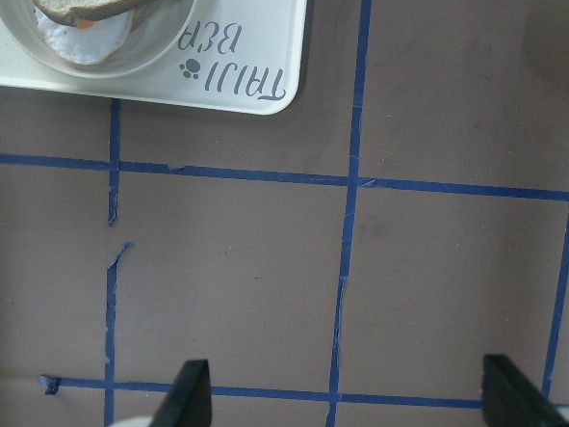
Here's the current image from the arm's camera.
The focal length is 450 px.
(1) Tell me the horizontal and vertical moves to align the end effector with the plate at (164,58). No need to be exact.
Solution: 16 cm left, 17 cm up
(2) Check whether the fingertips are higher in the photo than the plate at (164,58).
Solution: no
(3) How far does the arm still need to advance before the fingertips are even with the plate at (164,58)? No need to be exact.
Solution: 31 cm
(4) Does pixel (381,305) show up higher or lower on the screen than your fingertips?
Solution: higher
